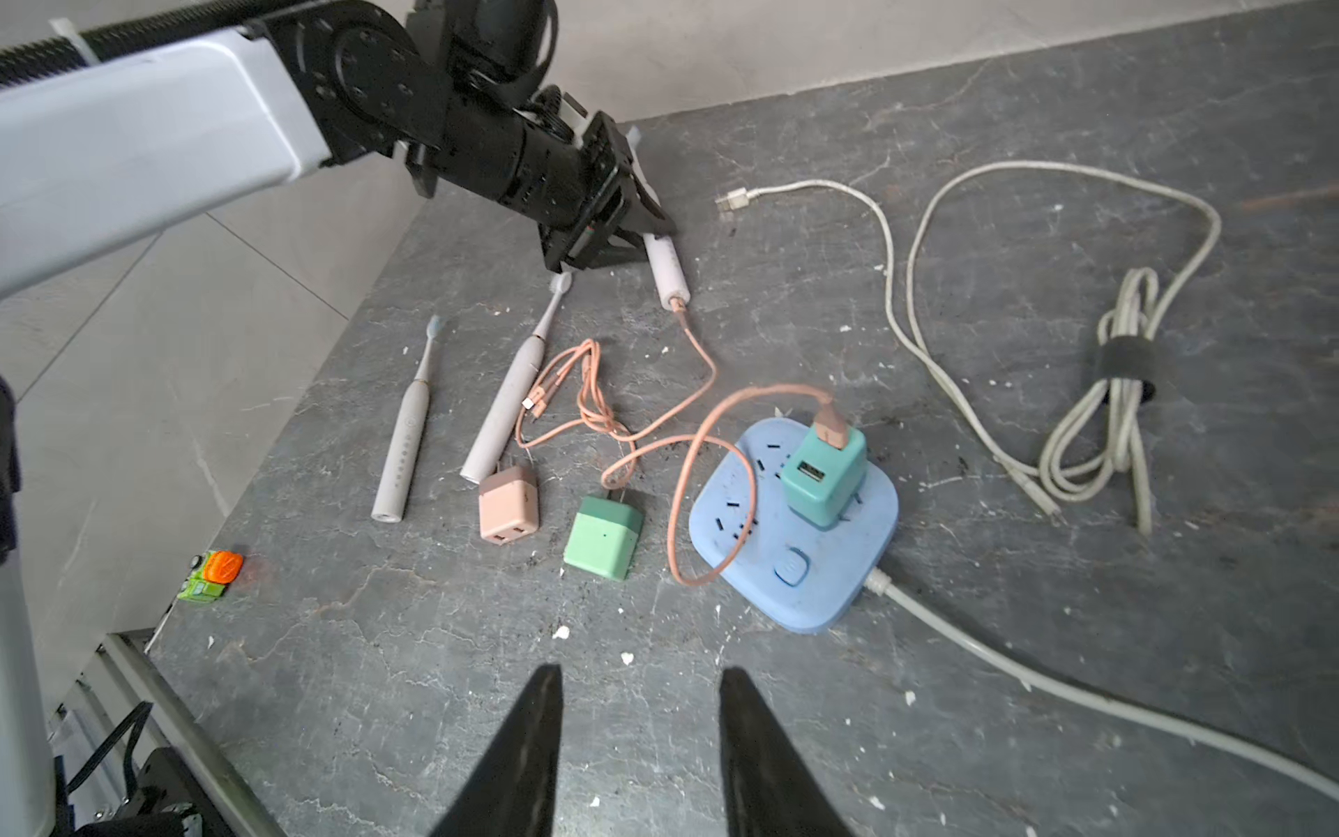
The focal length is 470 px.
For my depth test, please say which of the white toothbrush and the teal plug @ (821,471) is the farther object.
white toothbrush

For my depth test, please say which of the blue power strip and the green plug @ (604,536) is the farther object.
green plug

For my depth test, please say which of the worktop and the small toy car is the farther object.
small toy car

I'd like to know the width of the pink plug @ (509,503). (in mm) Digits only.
44

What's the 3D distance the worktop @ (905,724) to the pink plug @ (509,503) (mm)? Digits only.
270

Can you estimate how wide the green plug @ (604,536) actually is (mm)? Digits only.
45

